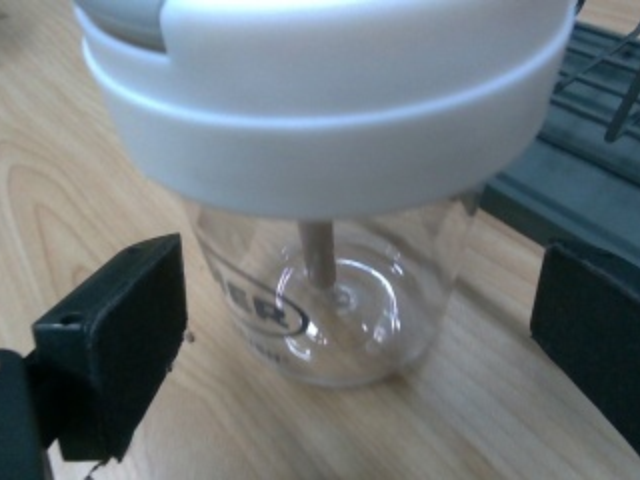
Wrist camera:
For this image, determine the depth of point (x=141, y=319).
a: 7.4 cm b: 15.1 cm
a
Find out if point (x=547, y=331) is farther than 20 cm from the camera
a: No b: Yes
a
depth from camera for point (x=263, y=311)
a: 6.8 cm b: 10.3 cm
b
